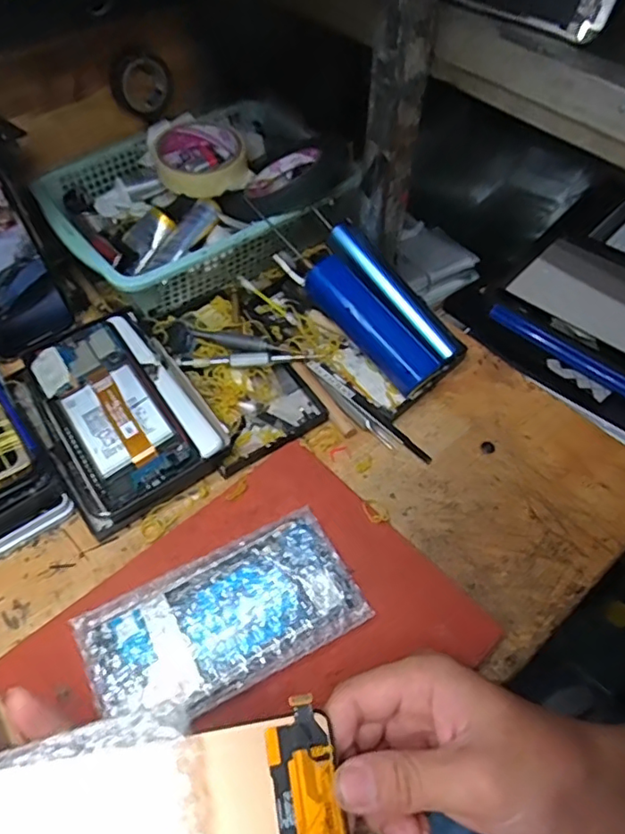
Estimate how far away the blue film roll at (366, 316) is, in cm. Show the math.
Opposite edges: (313, 267), (425, 382)
Actual span ≈ 13.3 cm
Apparent span = √((425 − 313)² + (382 − 267)²) = 161 px
Focal length ≈ 570 px
Distance = focal length × actual span / apparent span = 570 × 13.3 / 161 = 47.1 cm
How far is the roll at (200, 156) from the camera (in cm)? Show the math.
Opposite edges: (151, 159), (247, 159)
Actual span ≈ 9.3 cm
Apparent span = 247 − 151 = 96 px
Distance = focal length × actual span / apparent span = 570 × 9.3 / 96 = 55.2 cm
